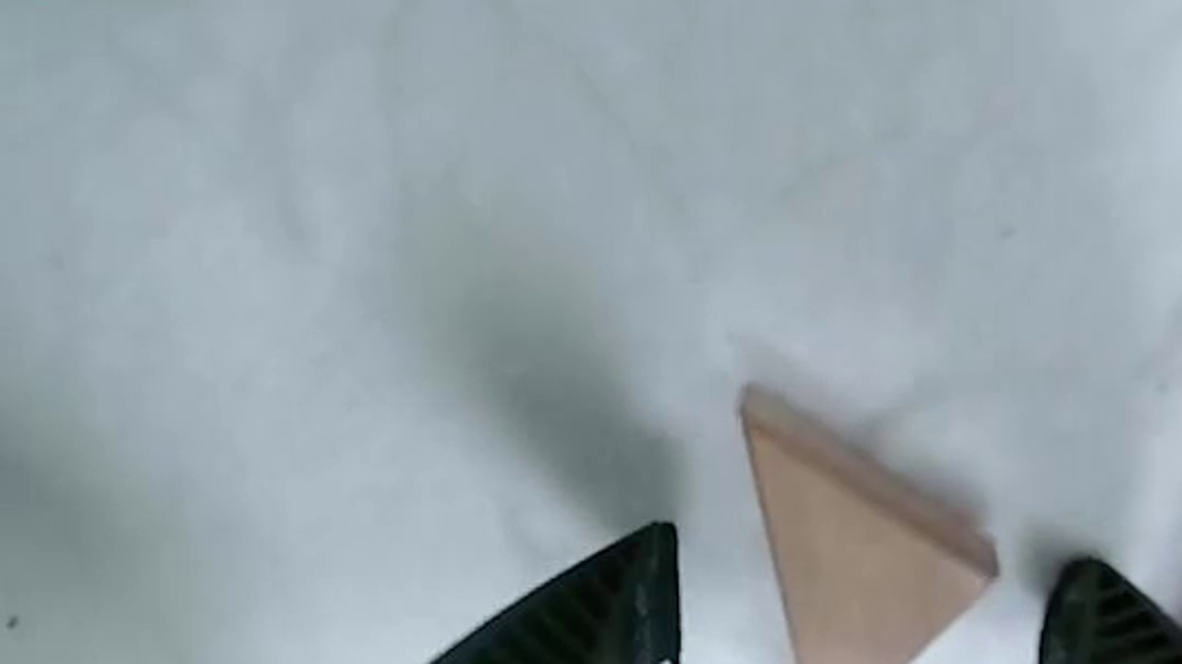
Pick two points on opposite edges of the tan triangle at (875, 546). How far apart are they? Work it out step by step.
Real size ≈ 2.6 cm
Edge pixels: (776, 569), (979, 523)
Apparent size = √((979 - 776)² + (569 - 523)²) = 208 px
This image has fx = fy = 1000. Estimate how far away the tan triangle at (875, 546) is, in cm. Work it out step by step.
Distance from the camera = focal length × real size / apparent size = 1000 × 2.6 / 208 = 12.5 cm
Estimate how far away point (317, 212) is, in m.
0.112
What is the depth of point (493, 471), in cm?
12.7
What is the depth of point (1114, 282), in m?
0.107
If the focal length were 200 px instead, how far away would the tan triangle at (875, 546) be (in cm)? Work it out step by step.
Distance from the camera = focal length × real size / apparent size = 200 × 2.6 / 208 = 2.5 cm
